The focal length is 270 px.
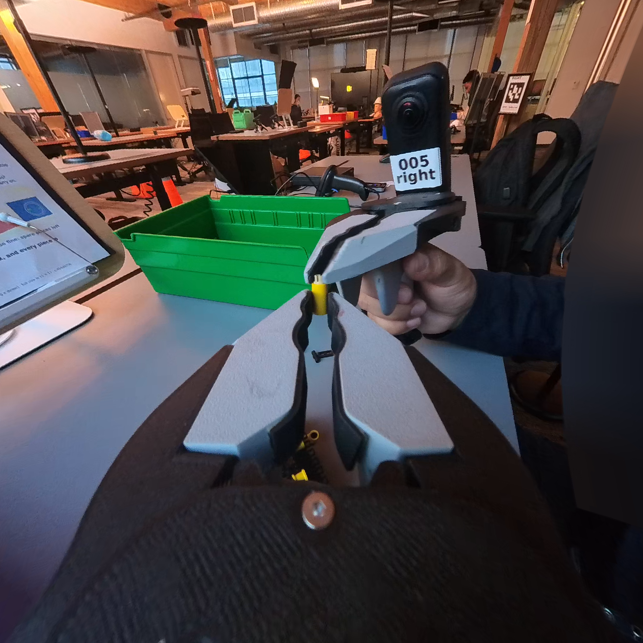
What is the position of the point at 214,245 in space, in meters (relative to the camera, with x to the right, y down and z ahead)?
(-0.130, -0.094, 0.331)

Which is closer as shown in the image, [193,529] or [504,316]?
[193,529]

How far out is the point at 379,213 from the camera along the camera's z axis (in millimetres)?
208

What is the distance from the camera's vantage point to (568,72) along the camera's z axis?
4590 millimetres

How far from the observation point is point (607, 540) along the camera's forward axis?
0.826 ft

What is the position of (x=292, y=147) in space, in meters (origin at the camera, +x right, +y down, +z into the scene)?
(-0.375, -2.319, 3.591)

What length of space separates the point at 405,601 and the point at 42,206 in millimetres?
492

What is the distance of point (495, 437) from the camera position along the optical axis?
6.6cm

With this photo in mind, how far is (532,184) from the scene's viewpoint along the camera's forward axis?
3.503 feet

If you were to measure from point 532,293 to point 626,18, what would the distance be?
23.235 ft

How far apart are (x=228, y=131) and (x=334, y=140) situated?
1.91 m

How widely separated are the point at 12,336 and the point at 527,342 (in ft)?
2.03

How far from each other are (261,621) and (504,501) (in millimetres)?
48

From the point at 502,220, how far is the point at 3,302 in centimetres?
113.9

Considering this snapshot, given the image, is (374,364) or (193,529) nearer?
(193,529)

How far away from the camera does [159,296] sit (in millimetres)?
430

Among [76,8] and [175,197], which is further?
[76,8]

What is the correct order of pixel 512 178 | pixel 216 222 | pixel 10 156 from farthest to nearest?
pixel 512 178, pixel 216 222, pixel 10 156

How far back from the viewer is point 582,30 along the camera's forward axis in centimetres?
431.9

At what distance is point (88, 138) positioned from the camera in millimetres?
4024

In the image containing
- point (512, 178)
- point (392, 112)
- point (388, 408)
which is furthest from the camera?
point (512, 178)

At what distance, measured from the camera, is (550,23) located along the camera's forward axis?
7.820ft

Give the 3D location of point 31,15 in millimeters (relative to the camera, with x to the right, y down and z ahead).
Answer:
(-4280, -4543, 4000)
